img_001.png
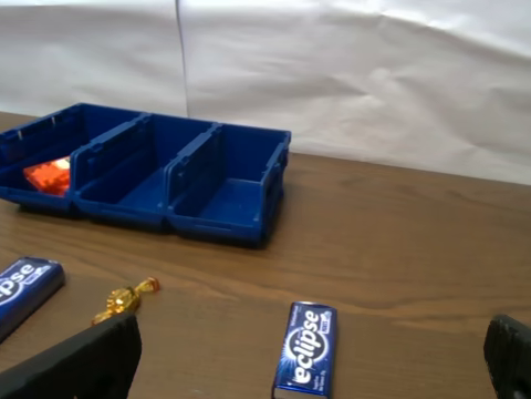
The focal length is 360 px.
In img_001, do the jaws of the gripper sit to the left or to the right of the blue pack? right
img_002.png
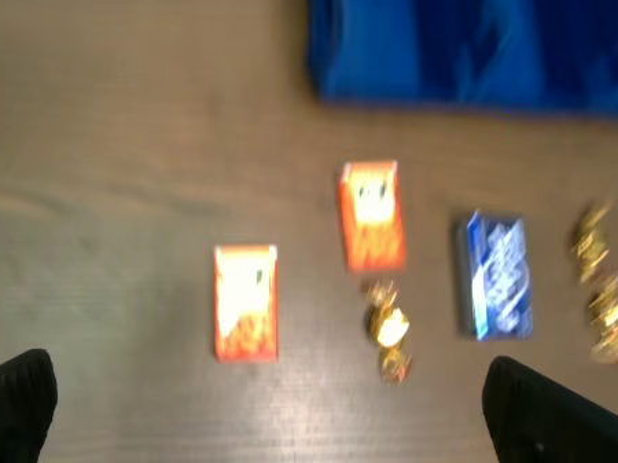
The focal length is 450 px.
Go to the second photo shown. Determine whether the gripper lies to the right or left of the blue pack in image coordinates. left
